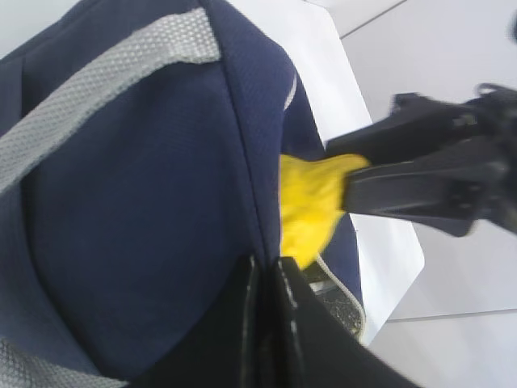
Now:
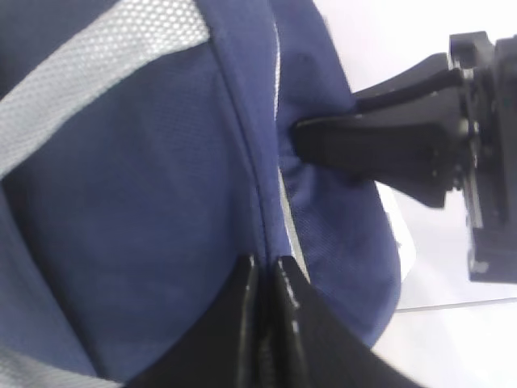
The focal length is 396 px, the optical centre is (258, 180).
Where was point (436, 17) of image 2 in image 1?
[446, 67]
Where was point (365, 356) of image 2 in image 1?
on the gripper
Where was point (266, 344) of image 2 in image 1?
on the gripper
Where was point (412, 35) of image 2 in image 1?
[425, 81]
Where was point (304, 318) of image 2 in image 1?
on the gripper
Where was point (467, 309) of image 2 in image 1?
[469, 319]
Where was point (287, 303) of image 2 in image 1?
on the gripper
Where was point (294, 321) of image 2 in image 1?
on the gripper
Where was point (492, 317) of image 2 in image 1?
[491, 325]
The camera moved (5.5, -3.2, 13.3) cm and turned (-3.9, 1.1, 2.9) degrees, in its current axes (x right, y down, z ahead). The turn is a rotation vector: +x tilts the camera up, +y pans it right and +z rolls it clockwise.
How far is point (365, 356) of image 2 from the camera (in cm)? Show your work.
In image 1: it moves with the camera, so can't triangulate
Depth ≈ 6.9 cm
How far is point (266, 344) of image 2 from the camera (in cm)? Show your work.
In image 1: it moves with the camera, so can't triangulate
Depth ≈ 9.9 cm
